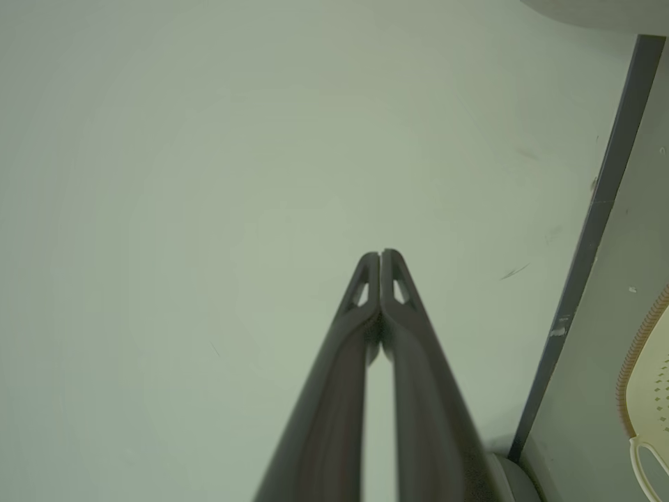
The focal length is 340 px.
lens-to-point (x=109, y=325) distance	22.7in
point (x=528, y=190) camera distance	22.1in
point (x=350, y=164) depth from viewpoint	21.1in
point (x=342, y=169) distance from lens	21.2in
